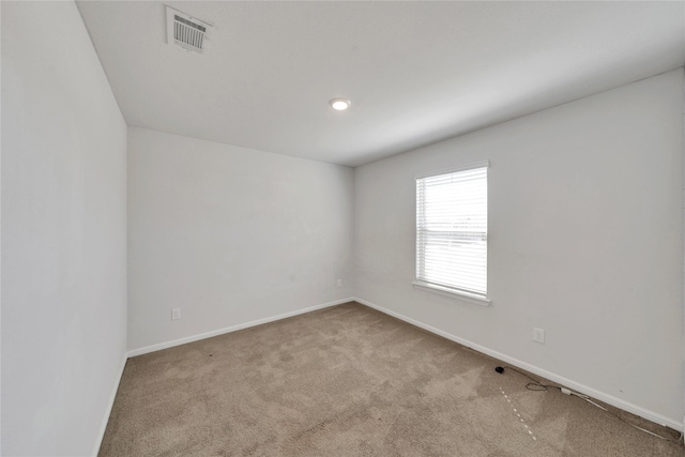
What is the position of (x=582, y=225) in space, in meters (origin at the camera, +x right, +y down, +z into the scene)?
(1.91, -0.03, 2.04)

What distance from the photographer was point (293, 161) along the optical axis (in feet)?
12.3

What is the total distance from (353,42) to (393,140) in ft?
5.64

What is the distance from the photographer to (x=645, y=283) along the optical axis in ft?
5.87

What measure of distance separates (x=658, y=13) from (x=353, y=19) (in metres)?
1.50

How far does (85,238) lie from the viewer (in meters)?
1.35

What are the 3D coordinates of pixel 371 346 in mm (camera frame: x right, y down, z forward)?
(323, 1292, 2824)

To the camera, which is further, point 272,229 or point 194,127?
point 272,229

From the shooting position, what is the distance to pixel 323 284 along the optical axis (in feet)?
13.5

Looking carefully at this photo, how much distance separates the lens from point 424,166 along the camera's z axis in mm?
3283

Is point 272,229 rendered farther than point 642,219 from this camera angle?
Yes

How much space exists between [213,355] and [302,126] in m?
2.51

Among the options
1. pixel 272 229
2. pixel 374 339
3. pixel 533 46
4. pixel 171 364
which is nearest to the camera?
pixel 533 46

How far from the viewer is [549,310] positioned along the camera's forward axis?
2.22 m

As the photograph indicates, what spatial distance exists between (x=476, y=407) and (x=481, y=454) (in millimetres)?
421

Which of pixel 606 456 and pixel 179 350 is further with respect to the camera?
pixel 179 350

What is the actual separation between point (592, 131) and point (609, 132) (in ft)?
0.33

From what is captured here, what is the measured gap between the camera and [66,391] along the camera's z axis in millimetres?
1104

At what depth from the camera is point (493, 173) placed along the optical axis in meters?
2.58

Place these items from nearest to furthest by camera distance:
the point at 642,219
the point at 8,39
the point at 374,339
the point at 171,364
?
the point at 8,39
the point at 642,219
the point at 171,364
the point at 374,339

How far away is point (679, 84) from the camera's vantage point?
5.49ft

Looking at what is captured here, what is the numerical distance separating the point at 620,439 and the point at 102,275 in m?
3.47

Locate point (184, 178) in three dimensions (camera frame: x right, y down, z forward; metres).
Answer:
(-1.78, -0.57, 2.91)
